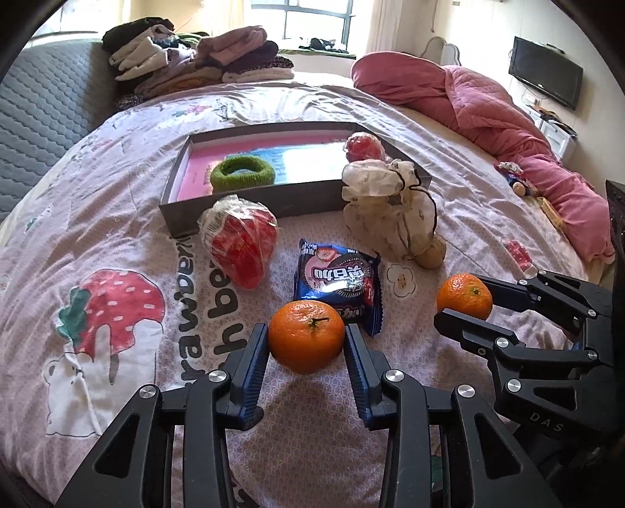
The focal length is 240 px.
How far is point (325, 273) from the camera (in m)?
0.159
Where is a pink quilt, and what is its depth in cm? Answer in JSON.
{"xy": [472, 104], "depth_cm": 50.0}
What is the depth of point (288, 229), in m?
0.217
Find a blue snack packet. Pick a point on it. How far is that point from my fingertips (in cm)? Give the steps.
Where the fingertips would meet: pixel (308, 330), depth: about 13.1 cm
Blue snack packet: pixel (337, 276), depth: about 15.9 cm
Ahead = object depth - fingertip depth = 15.9 - 13.1 = 2.8 cm
Right of the fingertips: about 1.9 cm
Down from the fingertips: about -2.9 cm
Distance = sqrt(ahead^2 + right^2 + down^2) = sqrt(2.8^2 + 1.9^2 + (-2.9)^2) = 4.5 cm
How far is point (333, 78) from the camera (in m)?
1.068
